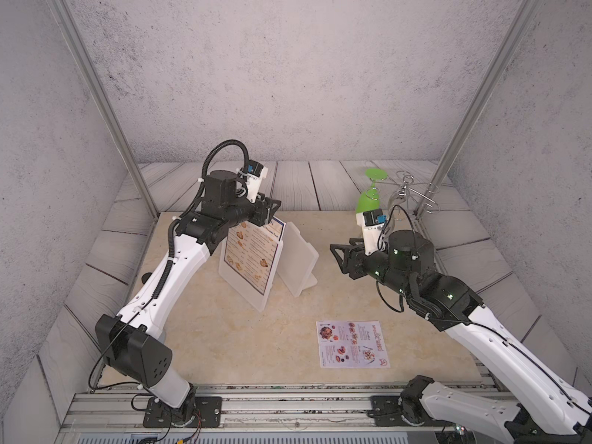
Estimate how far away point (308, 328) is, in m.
0.901
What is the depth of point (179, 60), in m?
0.818
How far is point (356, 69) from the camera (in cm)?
84.0
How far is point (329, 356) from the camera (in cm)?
84.4
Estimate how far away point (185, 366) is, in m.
0.832
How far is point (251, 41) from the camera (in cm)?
78.8
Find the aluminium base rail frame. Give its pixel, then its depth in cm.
(254, 408), 76.2 cm
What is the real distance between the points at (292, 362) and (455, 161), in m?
0.920
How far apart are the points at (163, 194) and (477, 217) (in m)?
1.186
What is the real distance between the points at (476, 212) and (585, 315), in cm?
40.8
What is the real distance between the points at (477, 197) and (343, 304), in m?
0.570
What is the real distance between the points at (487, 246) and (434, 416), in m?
0.554
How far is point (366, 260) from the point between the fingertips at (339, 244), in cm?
10.9
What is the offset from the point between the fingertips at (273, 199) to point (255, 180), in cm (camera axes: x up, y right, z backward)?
3.5, -4.1, 9.7
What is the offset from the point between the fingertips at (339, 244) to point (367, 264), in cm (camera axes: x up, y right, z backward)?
-3.7, 3.2, 10.0
